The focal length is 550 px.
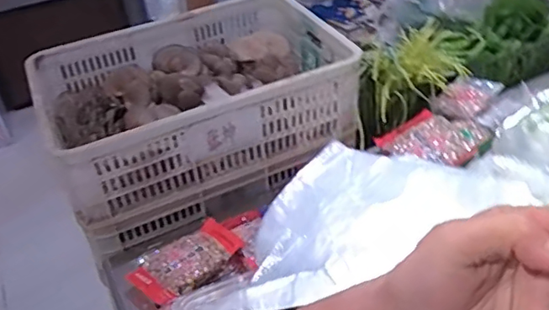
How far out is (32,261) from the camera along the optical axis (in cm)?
202.4

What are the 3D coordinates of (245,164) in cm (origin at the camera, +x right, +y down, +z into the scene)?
(-5.6, 1.8, 104.0)

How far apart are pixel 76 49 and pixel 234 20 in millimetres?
352

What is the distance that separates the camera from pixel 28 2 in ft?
7.822

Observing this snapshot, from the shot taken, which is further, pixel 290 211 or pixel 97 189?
pixel 97 189

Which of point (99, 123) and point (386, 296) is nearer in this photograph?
point (386, 296)

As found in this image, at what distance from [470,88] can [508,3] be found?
353 mm

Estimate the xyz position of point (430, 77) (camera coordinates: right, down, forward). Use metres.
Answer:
(0.312, -0.155, 1.110)

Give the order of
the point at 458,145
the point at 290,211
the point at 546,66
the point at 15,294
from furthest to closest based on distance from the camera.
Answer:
the point at 15,294
the point at 546,66
the point at 458,145
the point at 290,211

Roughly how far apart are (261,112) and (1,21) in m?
1.872

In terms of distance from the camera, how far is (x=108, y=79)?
1.160 m

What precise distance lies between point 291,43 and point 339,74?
0.839 ft

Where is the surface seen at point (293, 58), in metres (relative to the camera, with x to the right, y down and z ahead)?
(0.043, -0.215, 1.224)

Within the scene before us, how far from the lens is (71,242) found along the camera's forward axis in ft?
6.739

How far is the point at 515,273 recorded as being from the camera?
289 mm

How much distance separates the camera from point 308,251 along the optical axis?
0.629 meters

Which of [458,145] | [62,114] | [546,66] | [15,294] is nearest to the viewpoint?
[458,145]

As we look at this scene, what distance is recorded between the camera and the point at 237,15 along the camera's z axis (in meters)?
1.239

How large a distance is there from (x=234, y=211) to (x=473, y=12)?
0.836m

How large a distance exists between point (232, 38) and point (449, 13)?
0.582 meters

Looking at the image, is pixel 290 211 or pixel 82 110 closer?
pixel 290 211

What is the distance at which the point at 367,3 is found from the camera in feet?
8.833

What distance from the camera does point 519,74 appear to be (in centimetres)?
132.6
